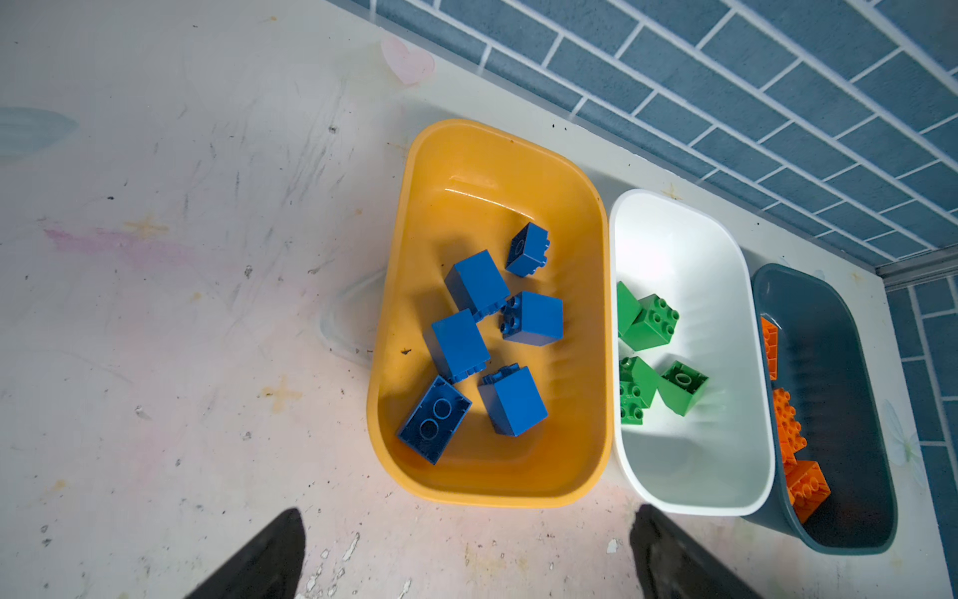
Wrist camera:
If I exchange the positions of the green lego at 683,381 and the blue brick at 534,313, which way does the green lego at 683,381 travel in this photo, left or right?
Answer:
left
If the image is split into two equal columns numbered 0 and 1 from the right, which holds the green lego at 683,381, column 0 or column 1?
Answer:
column 0
